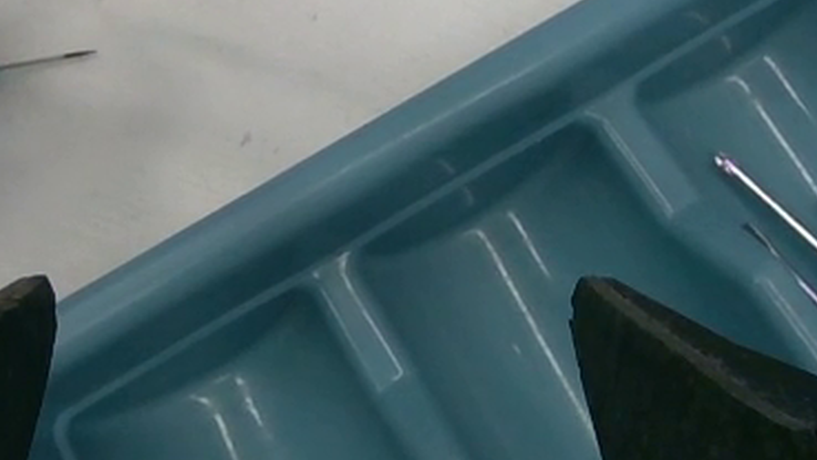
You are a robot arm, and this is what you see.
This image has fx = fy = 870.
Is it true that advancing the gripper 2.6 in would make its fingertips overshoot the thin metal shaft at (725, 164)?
No
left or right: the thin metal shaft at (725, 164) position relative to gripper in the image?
right
